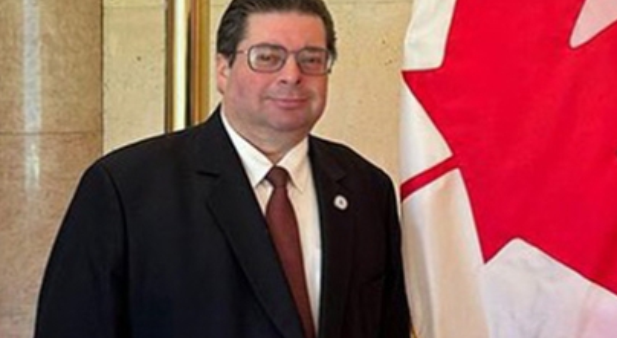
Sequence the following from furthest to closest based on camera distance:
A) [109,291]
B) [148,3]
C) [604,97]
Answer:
[148,3] > [604,97] > [109,291]

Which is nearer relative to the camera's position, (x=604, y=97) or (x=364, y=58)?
(x=604, y=97)

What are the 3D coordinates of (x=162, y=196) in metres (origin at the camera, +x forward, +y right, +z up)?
(1.89, -0.22, -0.04)

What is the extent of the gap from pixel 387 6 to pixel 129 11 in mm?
653

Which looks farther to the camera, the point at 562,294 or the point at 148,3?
the point at 148,3

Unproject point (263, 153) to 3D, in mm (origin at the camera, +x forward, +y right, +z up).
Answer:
(1946, -69, 24)

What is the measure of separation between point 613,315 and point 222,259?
0.72 metres

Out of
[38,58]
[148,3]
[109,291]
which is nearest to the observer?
[109,291]

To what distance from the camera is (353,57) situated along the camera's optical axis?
282cm

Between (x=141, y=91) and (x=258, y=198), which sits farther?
(x=141, y=91)

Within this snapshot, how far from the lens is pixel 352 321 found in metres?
1.96

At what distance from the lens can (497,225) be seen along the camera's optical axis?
2.22 meters

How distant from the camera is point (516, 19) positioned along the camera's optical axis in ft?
7.28

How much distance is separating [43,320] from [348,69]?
1169 millimetres

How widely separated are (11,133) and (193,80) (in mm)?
380

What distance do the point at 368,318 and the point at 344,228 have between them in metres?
0.16

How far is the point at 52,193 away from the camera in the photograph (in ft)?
8.49

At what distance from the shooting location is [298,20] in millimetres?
1890

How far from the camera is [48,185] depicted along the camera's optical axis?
102 inches

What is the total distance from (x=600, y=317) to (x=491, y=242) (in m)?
0.23

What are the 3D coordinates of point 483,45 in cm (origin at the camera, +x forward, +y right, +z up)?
(223, 31, 22)

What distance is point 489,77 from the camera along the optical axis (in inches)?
87.8

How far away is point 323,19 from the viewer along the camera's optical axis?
6.32 ft
